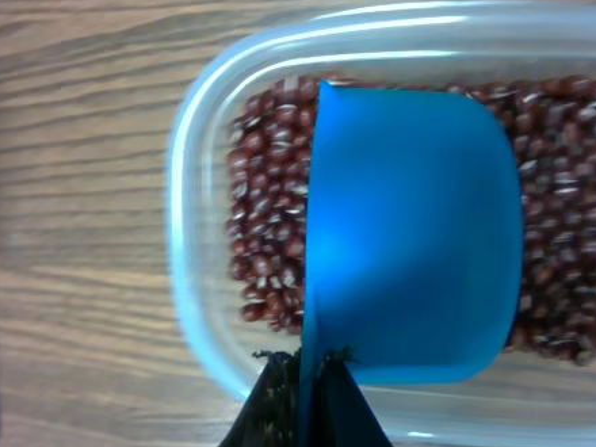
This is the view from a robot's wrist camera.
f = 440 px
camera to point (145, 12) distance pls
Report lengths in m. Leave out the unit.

0.195

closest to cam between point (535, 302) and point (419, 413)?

point (535, 302)

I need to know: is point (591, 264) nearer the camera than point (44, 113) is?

Yes.

